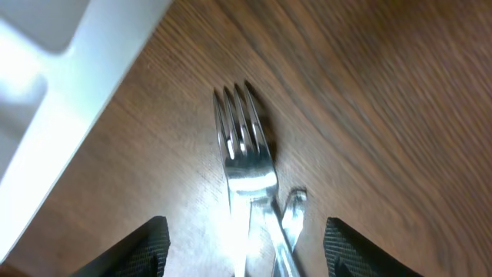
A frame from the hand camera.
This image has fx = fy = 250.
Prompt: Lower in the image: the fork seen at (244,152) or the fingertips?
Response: The fingertips are lower in the image.

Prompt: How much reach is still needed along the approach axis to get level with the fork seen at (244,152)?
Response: It's 5.2cm.

